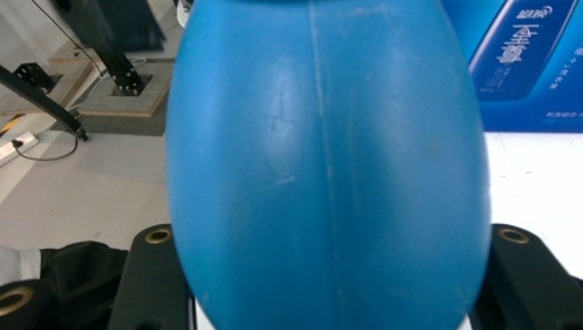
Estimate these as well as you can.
Q: Say how far pixel (x=74, y=255) is from pixel (x=18, y=50).
A: 160.2 cm
B: 237.0 cm
A: B
Q: For the log: distance between pixel (x=172, y=271) and pixel (x=560, y=244)?
A: 14.0 cm
B: 30.6 cm
C: 66.9 cm
A: B
Q: What depth does the camera see pixel (x=18, y=50) at?
A: 1313.8 cm
B: 698.5 cm
C: 197.4 cm
D: 371.3 cm
A: C
